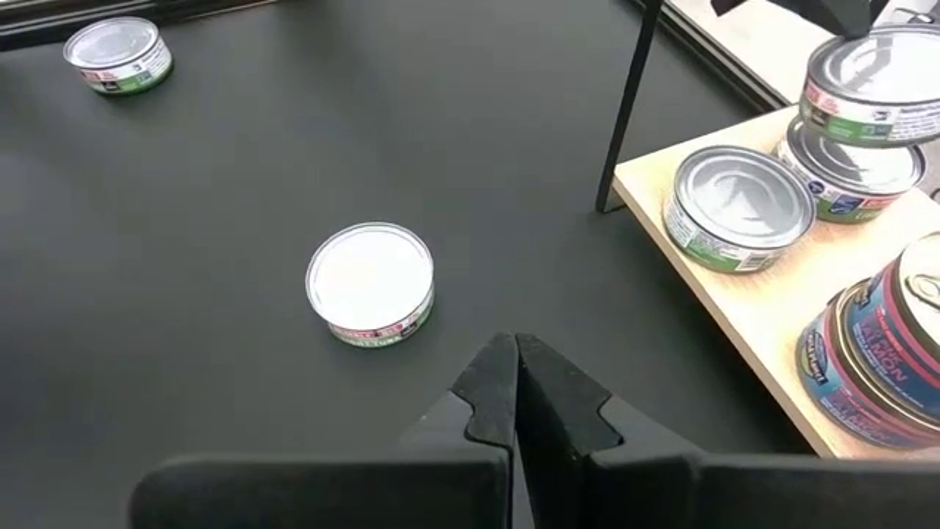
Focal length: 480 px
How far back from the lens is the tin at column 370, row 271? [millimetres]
329

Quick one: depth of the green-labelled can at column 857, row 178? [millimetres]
310

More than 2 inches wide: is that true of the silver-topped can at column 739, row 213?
yes

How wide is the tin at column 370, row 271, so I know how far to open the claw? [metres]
0.084

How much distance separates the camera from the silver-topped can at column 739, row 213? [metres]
0.297

